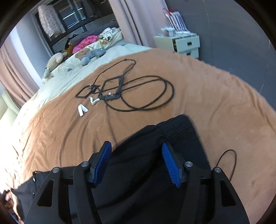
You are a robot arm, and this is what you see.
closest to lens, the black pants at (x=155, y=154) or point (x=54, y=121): black pants at (x=155, y=154)
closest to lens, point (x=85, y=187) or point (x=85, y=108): point (x=85, y=187)
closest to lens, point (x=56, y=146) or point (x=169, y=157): point (x=169, y=157)
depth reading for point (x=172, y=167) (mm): 77
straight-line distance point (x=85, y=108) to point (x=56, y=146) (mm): 148
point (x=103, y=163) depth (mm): 82
